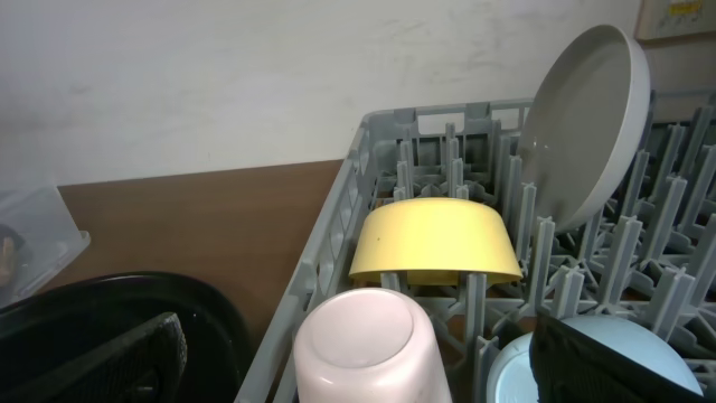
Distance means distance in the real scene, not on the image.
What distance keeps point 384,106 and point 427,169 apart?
0.489ft

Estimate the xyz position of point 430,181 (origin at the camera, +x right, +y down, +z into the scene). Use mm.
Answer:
(98, -24, 472)

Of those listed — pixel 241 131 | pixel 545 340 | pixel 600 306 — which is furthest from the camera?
pixel 241 131

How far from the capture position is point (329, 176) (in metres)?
0.587

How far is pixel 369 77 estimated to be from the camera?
1.862ft

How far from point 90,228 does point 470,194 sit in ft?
1.819

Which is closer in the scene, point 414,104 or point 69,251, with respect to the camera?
point 69,251

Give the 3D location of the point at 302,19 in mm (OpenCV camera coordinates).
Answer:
(-77, -267, 534)

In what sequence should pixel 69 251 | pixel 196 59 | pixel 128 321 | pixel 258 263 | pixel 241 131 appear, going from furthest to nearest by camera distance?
pixel 241 131
pixel 196 59
pixel 69 251
pixel 258 263
pixel 128 321

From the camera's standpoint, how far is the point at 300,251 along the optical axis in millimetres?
424

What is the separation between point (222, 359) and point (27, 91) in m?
0.637

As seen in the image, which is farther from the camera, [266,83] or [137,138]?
[137,138]

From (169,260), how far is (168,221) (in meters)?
0.110

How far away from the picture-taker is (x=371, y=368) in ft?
0.445

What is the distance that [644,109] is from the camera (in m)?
0.235

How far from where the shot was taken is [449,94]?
0.571 meters

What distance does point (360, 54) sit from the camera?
1.809 feet

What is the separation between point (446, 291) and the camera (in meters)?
0.312

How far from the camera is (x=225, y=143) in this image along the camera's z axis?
2.101ft

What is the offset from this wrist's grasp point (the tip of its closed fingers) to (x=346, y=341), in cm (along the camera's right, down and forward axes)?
(-0.3, 2.0, 4.7)

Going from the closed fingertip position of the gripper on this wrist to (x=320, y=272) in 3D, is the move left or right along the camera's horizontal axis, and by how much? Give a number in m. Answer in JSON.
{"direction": "left", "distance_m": 0.029}

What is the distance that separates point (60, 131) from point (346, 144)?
0.519m

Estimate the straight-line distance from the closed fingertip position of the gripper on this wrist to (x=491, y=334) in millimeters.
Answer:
219

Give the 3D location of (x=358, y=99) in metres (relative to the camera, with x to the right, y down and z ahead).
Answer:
(0.006, -0.163, 0.585)

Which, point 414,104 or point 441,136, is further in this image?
point 414,104

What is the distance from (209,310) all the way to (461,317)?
23.4 centimetres

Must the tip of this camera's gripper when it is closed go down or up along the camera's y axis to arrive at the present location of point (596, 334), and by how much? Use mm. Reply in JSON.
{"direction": "down", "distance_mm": 32}
